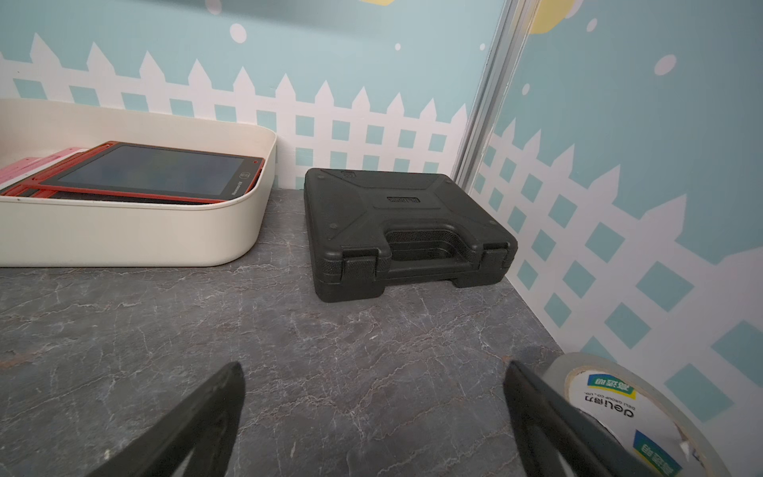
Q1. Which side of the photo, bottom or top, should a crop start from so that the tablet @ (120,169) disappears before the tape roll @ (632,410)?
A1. Top.

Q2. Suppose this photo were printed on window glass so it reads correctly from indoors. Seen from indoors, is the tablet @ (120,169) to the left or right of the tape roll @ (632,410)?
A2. Left.

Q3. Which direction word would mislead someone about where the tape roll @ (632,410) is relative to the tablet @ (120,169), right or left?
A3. Left.

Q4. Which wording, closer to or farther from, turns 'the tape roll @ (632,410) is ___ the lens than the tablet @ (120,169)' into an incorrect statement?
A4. Farther from.

